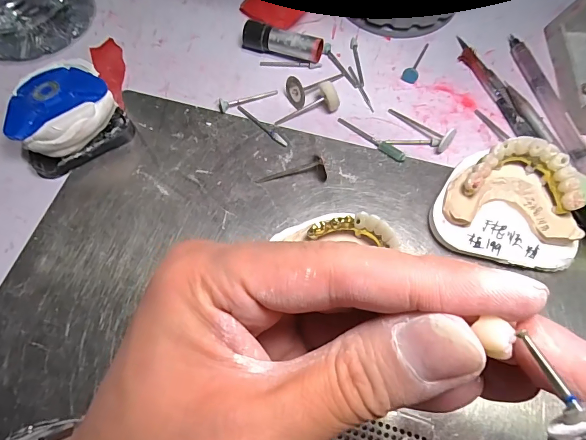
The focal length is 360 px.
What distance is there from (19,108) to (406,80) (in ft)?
0.855

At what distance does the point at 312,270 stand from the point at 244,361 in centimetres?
3.2

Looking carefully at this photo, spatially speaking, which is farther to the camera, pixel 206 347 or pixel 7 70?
pixel 7 70

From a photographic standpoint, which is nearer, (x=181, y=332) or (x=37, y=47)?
(x=181, y=332)

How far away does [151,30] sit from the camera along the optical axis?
0.294 metres

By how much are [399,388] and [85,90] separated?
253 millimetres

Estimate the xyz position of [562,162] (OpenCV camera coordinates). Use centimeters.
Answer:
(14.6, -3.1, 19.7)

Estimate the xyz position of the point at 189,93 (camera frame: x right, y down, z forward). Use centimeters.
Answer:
(-7.6, -9.3, 26.7)

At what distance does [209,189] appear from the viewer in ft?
0.774

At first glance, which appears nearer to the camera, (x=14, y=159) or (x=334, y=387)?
(x=334, y=387)

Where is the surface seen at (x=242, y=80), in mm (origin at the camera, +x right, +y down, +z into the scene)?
(-38, -105, 272)

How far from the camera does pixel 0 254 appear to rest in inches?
8.60

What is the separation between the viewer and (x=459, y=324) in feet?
0.251

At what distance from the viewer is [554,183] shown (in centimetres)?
20.3

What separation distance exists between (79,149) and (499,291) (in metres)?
0.251

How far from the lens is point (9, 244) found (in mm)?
223

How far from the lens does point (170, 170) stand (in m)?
0.242

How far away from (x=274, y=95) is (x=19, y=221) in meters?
0.186

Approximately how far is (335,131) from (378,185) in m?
0.049

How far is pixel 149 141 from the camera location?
25.2cm

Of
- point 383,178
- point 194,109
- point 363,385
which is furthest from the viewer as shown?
point 194,109

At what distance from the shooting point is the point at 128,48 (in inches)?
11.24

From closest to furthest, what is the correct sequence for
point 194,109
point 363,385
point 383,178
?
1. point 363,385
2. point 383,178
3. point 194,109
